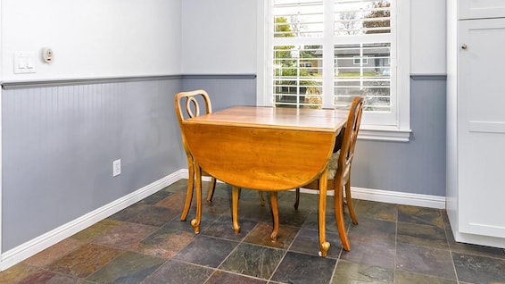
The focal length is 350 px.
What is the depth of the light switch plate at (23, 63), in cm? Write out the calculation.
Edge pixels: (13, 63), (34, 63)
True size ~ 11.7 cm
Apparent size = 34 - 13 = 21 px
Distance from the camera = focal length * true size / apparent size = 350 * 11.7 / 21 = 195.0 cm
